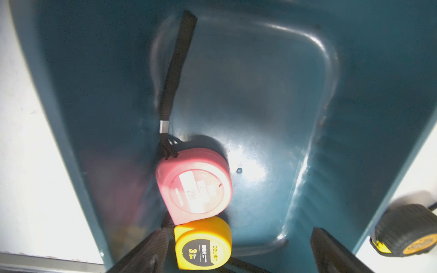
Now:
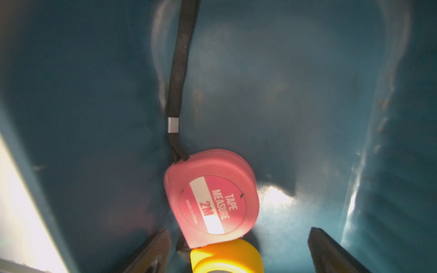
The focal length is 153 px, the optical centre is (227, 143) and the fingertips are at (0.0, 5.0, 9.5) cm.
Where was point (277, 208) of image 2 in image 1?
[244, 192]
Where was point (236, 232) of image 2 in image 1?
[213, 211]
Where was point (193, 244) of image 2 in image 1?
[178, 222]
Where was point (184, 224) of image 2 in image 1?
[172, 207]
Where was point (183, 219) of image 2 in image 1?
[171, 203]
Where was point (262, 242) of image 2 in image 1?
[231, 218]
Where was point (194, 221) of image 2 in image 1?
[181, 204]
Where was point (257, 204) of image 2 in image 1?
[231, 191]
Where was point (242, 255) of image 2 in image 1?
[217, 228]
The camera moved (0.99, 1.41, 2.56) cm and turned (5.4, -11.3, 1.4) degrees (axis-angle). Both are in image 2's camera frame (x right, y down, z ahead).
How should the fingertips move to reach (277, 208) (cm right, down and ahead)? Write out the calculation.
Match in image 1: (244, 192)
Lens distortion: small
Corrected for the turn = (244, 192) rotated by (-5.4, 11.3, -1.4) degrees = (278, 210)
Disparity in y = 210 - 208 = 2 px, too small to triangulate
Estimated depth: about 12.2 cm
Right of the camera: about 3.9 cm
Down from the camera: about 4.8 cm
Offset = (right, down, depth) - fingertips = (3.9, 4.8, 12.2) - (0.0, 5.0, 9.5) = (3.9, -0.2, 2.7) cm
Is that point where the fingertips would close? no
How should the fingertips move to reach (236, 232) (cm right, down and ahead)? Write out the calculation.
Match in image 1: (213, 211)
Lens distortion: small
Corrected for the turn = (213, 211) rotated by (-5.4, 11.3, -1.4) degrees = (245, 229)
Disparity in x = 245 - 236 = 9 px, too small to triangulate
Estimated depth: about 11.1 cm
Right of the camera: about 0.6 cm
Down from the camera: about 6.1 cm
Offset = (right, down, depth) - fingertips = (0.6, 6.1, 11.1) - (0.0, 5.0, 9.5) = (0.6, 1.1, 1.6) cm
Is that point where the fingertips would close? maybe
